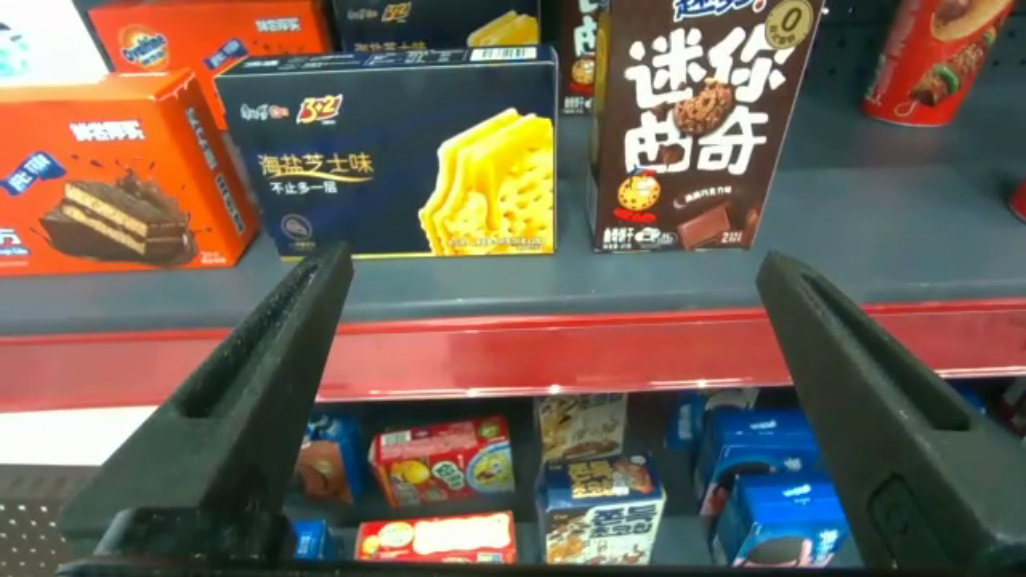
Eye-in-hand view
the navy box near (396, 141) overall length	16 centimetres
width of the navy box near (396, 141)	11 centimetres
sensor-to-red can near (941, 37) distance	38 centimetres
